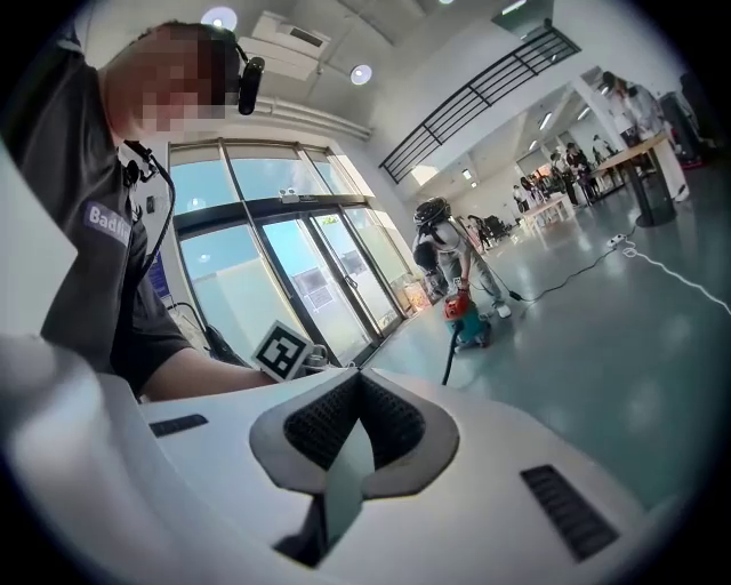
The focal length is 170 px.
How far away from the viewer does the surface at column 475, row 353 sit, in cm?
123.8 centimeters.
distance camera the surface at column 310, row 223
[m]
2.589 meters.
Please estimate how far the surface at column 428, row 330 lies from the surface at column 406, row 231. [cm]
247.2 centimeters.
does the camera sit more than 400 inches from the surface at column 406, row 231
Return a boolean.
False
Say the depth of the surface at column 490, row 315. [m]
1.550 meters.
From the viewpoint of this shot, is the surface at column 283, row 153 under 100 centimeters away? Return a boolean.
False
